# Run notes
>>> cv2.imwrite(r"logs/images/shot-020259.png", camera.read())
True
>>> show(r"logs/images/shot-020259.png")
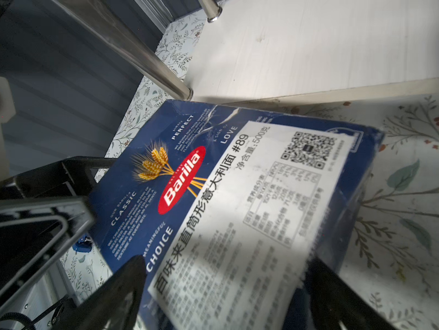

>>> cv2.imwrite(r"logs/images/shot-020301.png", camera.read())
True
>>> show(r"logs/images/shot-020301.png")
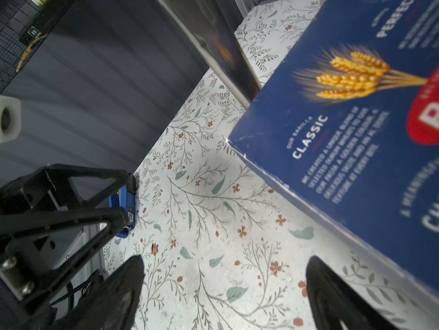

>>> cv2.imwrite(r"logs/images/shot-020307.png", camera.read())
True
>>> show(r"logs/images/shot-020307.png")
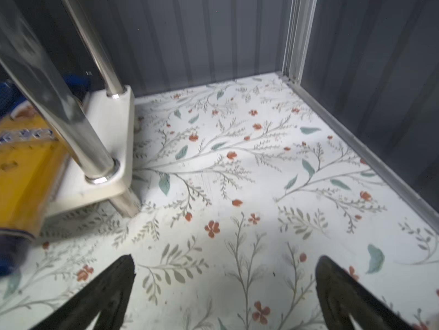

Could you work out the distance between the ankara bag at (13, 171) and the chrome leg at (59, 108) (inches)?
Looks like 3.0 inches.
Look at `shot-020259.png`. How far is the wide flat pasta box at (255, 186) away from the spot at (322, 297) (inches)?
Roughly 2.1 inches in a straight line.
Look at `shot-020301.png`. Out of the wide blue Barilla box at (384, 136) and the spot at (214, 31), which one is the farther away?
The spot at (214, 31) is the more distant one.
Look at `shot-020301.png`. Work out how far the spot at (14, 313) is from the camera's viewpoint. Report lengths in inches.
4.8 inches from the camera.
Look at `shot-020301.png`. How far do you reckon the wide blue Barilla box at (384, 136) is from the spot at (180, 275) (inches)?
roughly 11.5 inches
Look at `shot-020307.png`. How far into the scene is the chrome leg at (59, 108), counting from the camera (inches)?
Its depth is about 5.0 inches.
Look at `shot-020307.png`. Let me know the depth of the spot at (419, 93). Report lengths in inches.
I'd say 8.5 inches.
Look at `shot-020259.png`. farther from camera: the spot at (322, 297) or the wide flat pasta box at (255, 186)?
The wide flat pasta box at (255, 186), it's more distant.
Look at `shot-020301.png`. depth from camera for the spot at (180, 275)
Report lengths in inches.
Its depth is about 11.1 inches.
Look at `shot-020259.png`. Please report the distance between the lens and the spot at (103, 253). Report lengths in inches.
Roughly 5.1 inches from the viewpoint.
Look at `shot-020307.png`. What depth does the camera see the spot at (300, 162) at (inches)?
It's 9.6 inches away.
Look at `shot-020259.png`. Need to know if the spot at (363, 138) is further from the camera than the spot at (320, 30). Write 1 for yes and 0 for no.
0
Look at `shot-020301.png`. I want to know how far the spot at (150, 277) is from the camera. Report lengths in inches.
About 12.4 inches from the camera.
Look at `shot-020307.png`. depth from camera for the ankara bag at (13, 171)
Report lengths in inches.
Approximately 6.0 inches.
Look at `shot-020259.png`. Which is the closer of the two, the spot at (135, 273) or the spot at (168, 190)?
The spot at (135, 273), I think.
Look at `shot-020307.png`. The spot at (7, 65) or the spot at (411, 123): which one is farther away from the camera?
I'd go with the spot at (411, 123).
